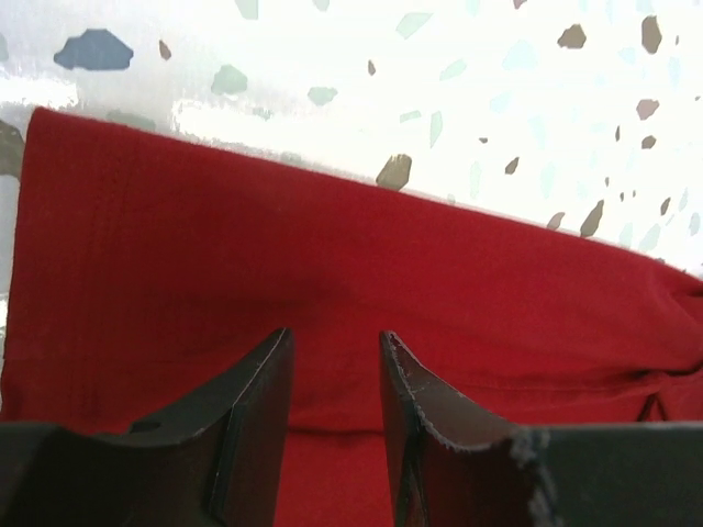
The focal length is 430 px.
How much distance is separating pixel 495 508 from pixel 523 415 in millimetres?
246

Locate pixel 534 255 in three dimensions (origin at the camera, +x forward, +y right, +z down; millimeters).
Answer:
(223, 92, -6)

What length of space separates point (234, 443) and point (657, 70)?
0.289 meters

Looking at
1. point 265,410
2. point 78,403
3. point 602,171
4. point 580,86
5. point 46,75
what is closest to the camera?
point 265,410

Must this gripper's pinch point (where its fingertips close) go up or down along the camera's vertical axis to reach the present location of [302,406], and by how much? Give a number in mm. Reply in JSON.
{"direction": "down", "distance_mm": 36}

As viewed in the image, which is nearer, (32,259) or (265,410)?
(265,410)

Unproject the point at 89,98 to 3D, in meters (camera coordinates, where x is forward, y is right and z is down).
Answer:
(0.125, -0.080, -0.050)

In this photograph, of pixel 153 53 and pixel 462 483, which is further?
pixel 153 53

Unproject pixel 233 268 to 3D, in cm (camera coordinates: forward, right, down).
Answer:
(15.4, -4.5, 0.0)

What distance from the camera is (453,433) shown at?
0.215 feet

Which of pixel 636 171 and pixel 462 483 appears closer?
pixel 462 483

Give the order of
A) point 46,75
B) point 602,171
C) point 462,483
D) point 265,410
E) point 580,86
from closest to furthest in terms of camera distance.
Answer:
1. point 462,483
2. point 265,410
3. point 46,75
4. point 580,86
5. point 602,171

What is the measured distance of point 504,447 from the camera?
0.037 m

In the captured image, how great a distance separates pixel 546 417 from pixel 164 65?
0.279m

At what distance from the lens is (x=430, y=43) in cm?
17.1

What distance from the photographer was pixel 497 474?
3.9 cm

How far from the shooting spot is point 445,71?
177 millimetres

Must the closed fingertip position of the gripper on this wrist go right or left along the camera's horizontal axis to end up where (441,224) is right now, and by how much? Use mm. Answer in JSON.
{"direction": "right", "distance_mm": 44}

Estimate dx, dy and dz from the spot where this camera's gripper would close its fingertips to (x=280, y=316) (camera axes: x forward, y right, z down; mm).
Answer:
(22, -23, -5)

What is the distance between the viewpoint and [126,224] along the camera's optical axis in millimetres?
134

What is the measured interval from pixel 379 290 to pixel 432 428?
11.5 centimetres

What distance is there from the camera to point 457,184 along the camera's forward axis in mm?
196

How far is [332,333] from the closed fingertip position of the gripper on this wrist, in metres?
0.035

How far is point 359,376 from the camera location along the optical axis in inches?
7.72

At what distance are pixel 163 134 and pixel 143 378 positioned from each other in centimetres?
8.5

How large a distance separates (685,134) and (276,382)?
30.0cm

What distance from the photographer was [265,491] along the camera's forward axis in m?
0.098
